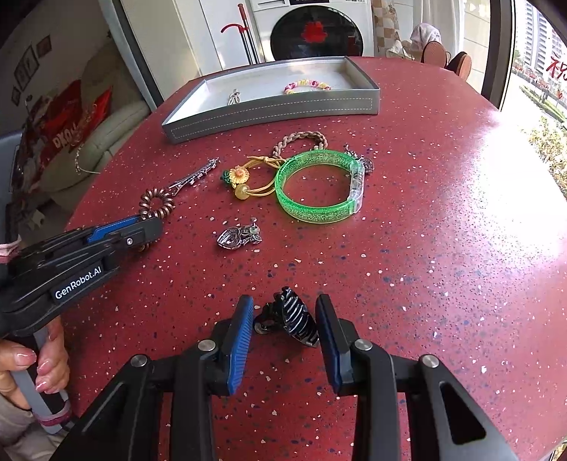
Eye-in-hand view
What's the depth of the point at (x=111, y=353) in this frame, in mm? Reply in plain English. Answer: The camera is separated from the point at (x=111, y=353) by 131 millimeters.
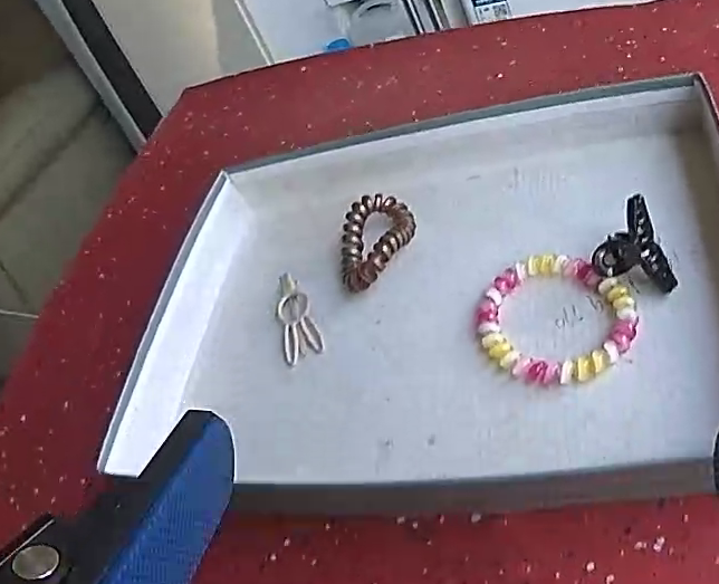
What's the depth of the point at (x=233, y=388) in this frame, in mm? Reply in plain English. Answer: The camera is separated from the point at (x=233, y=388) by 346 millimeters.
